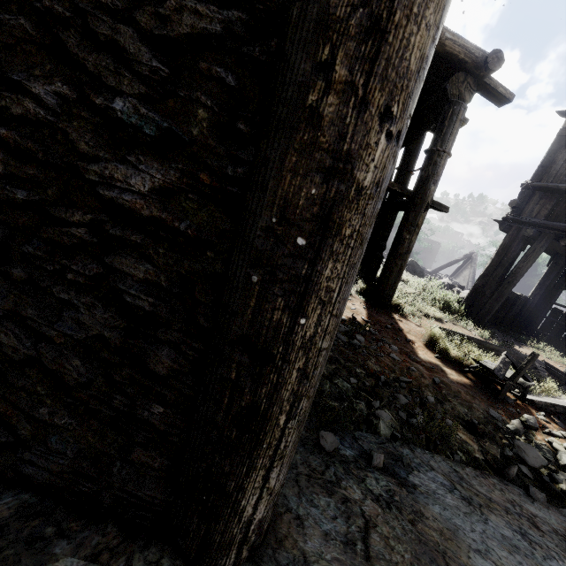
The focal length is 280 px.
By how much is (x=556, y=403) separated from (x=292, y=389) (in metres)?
4.67

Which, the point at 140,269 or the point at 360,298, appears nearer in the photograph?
the point at 140,269

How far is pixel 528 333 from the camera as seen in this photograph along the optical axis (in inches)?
357

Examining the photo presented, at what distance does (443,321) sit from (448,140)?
162 inches

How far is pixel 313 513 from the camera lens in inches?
67.9

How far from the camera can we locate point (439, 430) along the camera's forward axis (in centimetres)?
292

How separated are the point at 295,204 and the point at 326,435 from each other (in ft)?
6.68

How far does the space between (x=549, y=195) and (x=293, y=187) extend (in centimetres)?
907

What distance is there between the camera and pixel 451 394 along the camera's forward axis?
11.5 feet

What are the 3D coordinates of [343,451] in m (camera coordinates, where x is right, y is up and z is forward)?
(0.50, -1.39, 2.34)

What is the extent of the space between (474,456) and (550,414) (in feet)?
6.78

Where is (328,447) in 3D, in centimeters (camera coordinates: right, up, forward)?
(36, -131, 225)

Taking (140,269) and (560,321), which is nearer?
(140,269)

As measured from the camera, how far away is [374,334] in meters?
4.50

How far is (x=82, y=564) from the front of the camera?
1209 mm

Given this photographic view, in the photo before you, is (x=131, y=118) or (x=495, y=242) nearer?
(x=131, y=118)

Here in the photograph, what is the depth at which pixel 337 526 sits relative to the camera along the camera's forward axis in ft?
5.53

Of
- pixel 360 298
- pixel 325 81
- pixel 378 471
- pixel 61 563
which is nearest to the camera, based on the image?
pixel 325 81

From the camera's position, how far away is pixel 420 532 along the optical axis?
1.80 meters

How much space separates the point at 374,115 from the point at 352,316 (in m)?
4.18

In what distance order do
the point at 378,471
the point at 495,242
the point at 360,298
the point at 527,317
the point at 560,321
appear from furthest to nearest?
the point at 495,242 > the point at 527,317 > the point at 560,321 > the point at 360,298 > the point at 378,471

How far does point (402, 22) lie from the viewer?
0.84 m

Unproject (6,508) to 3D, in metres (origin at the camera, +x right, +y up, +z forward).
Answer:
(-1.28, -1.04, 1.31)
